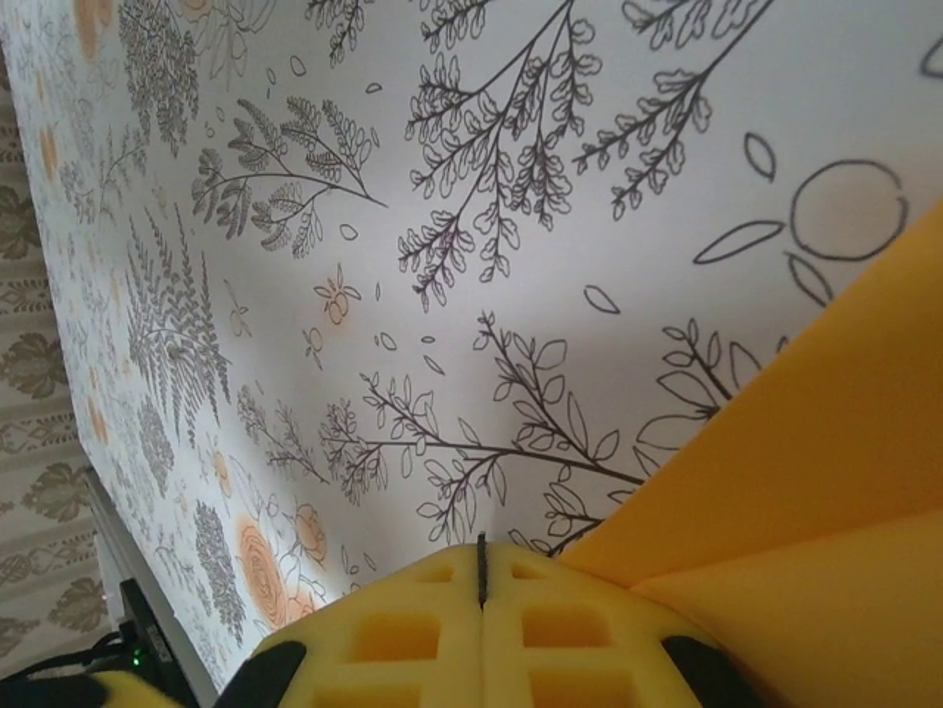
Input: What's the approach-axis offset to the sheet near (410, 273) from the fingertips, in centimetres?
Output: About 2.8 cm, forward only.
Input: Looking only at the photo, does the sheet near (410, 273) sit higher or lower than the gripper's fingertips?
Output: The sheet near (410, 273) is higher in the photo.
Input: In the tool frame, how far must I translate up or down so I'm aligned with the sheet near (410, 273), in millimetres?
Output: The up/down move of the end effector in its own frame that lines it up with the sheet near (410, 273) is 42 mm up.
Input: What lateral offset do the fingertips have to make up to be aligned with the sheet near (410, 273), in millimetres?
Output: For the sheet near (410, 273): 12 mm to the left.
